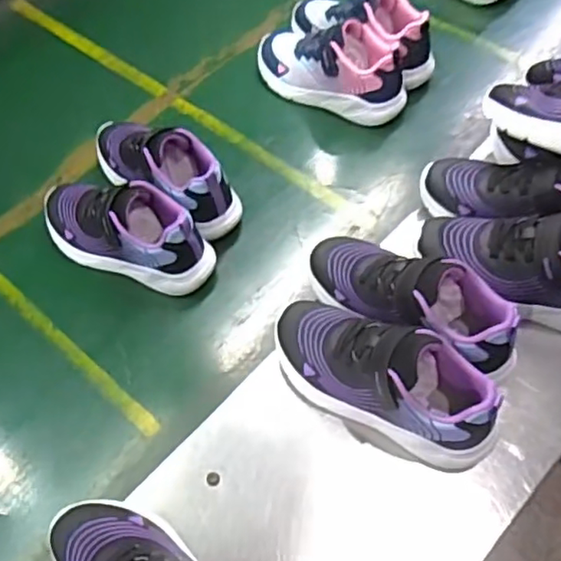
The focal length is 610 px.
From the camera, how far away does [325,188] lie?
0.77m

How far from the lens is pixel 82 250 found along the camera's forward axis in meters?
0.71

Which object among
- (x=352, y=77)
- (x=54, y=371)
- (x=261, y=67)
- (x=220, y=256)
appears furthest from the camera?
(x=261, y=67)

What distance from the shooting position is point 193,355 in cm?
65.0

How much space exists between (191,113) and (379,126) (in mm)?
252

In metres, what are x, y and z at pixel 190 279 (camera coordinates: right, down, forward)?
(-0.101, 0.000, 0.674)

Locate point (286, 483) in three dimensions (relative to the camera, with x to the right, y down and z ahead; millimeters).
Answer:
(5, 189, 545)

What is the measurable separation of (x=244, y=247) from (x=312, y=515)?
325 millimetres

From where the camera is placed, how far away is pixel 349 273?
1.996 feet

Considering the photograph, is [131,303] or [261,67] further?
[261,67]

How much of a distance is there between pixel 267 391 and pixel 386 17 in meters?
0.56

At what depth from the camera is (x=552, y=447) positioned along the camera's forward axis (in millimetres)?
571

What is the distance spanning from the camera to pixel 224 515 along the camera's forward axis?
0.53 meters

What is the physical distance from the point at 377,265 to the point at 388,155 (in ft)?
0.84

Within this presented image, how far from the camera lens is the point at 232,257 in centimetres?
72.2

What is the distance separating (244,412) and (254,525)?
10.7 cm

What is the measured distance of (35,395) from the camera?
2.006ft

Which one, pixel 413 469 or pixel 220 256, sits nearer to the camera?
pixel 413 469

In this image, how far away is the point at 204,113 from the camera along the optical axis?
85.5 centimetres

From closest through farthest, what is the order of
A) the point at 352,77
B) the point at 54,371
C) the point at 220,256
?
the point at 54,371 < the point at 220,256 < the point at 352,77

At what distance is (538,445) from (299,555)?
24.5cm

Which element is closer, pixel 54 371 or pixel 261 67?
pixel 54 371

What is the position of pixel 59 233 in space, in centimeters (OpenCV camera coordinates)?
(-26.4, -5.5, 71.4)
